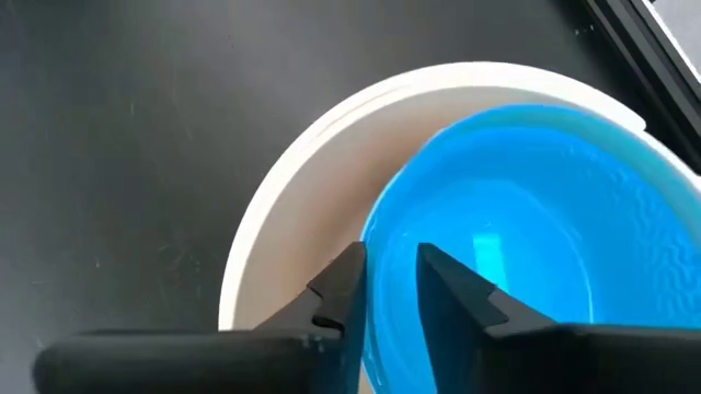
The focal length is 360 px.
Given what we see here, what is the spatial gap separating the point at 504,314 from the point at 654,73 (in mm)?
237

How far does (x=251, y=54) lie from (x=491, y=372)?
8.67 inches

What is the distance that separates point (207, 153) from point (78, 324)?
0.366 ft

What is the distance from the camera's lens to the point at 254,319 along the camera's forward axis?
11.7 cm

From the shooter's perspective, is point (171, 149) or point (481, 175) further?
point (171, 149)

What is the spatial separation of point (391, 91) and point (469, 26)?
0.426 ft

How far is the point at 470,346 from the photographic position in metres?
0.065

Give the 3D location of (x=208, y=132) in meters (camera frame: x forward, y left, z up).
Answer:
(0.212, 0.085, 0.039)

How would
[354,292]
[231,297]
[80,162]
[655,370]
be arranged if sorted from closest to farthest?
[655,370]
[354,292]
[231,297]
[80,162]

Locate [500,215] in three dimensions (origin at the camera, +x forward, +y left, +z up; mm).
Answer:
(129, -54, -6)

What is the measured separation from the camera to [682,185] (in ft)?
0.357

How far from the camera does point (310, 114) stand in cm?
21.3

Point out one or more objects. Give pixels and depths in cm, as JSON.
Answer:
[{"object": "blue bowl", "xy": [526, 231], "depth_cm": 13.1}]

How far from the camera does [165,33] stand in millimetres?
221

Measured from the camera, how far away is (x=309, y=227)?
141 mm

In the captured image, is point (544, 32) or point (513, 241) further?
point (544, 32)

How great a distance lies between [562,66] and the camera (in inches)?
8.69

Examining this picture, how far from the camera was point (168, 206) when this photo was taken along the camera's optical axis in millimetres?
200
